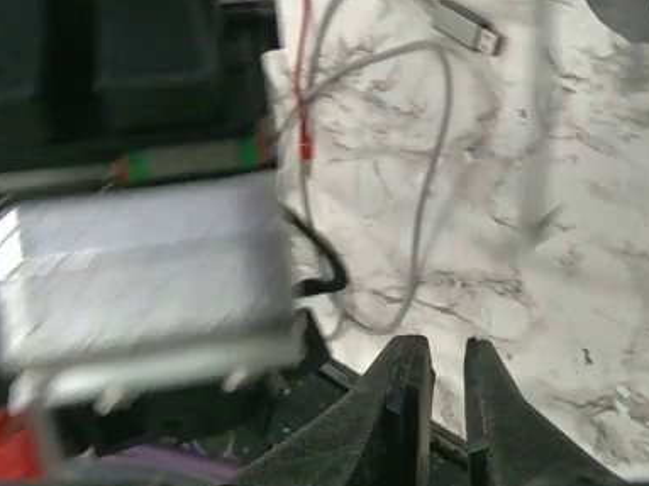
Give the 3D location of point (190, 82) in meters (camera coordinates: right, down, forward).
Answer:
(-0.025, -0.032, 0.153)

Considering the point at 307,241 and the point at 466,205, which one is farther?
the point at 307,241

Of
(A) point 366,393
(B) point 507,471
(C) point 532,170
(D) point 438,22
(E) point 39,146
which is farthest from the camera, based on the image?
(D) point 438,22

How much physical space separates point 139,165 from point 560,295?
285 mm

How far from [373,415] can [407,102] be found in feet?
1.232

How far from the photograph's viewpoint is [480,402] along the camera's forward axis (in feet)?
0.341

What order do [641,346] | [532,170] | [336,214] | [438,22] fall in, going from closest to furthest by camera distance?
[641,346] < [532,170] < [438,22] < [336,214]

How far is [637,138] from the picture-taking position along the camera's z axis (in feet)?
1.115

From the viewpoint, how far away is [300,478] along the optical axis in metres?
0.079

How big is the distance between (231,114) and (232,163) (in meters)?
0.010

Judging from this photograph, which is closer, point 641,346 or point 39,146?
point 39,146

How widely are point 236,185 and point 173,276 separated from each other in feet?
0.056

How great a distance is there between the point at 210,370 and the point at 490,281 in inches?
13.01

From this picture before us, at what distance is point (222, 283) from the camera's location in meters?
0.114

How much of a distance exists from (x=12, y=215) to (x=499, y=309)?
34.3cm

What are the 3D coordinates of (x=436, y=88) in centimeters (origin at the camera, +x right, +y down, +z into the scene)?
(6.7, -9.2, 43.5)

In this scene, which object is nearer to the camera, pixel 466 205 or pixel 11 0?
pixel 11 0

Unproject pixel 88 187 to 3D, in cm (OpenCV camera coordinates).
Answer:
(-4.8, -1.2, 16.5)

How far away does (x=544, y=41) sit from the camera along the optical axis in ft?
1.224

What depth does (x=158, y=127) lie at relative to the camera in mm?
160

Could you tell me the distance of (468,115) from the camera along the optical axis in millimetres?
420

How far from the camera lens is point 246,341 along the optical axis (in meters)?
0.116

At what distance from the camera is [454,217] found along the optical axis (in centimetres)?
44.0
